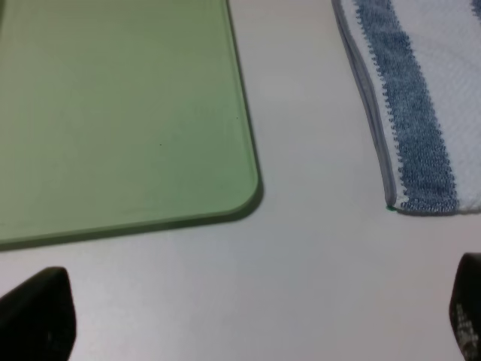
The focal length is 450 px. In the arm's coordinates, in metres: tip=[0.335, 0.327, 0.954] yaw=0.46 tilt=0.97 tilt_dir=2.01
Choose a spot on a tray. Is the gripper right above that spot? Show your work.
Tray: at (113, 113)
Going straight down, the gripper lands: below the picture
Offset right in the picture ≈ -0.123 m
Offset up in the picture ≈ 0.258 m
Picture right, in the arm's axes = (cos(yaw), sin(yaw)) = (cos(0.46), sin(0.46)) = (0.896, 0.444)
Picture up, in the arm's axes = (-sin(yaw), cos(yaw)) = (-0.444, 0.896)
Move = offset right · picture right + offset up · picture up = -0.123 · (0.896, 0.444) + 0.258 · (-0.444, 0.896) = (-0.225, 0.177) m
New position = tip + move = (0.335, 0.327) + (-0.225, 0.177) = (0.110, 0.504) m
Length of the move = √((-0.225)² + 0.177²) = 0.286 m
Lined up (within 0.02 m)? 0.286 ≥ 0.02, so no
